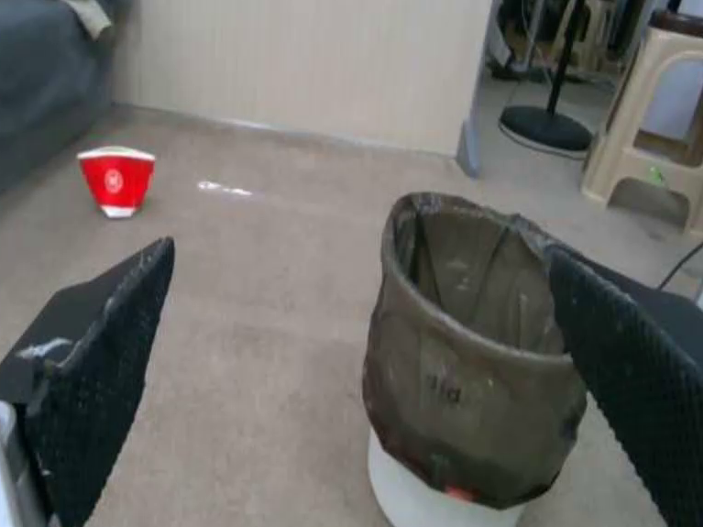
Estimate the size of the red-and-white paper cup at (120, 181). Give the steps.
Actual span ≈ 12.6 cm
Edge pixels: (86, 181), (149, 181)
Span in pixels = 149 - 86 = 63 px
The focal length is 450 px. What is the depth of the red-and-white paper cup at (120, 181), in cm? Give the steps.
Distance = focal length · actual span / span in pixels = 450 · 12.6 / 63 = 90.0 cm
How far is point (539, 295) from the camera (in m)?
0.554
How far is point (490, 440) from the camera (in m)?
0.411
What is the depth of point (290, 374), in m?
0.720
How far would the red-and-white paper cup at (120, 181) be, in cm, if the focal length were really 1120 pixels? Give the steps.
Distance = focal length · actual span / span in pixels = 1120 · 12.6 / 63 = 224.0 cm
